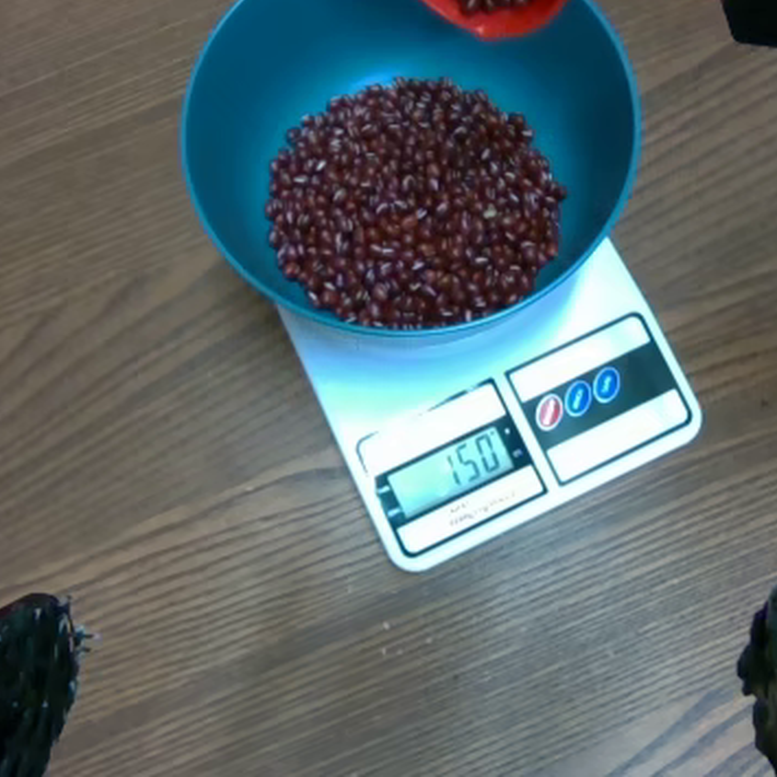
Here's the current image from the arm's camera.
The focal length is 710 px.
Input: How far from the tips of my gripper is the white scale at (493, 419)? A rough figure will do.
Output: 222 millimetres.
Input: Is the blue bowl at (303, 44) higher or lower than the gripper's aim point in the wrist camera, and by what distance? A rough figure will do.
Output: Up 69 millimetres.
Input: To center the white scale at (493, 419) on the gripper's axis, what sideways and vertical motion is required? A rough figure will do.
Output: Right 32 millimetres, then down 80 millimetres.
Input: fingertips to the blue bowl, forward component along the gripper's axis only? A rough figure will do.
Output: 266 millimetres.
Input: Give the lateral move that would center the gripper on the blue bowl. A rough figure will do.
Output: Left 50 millimetres.
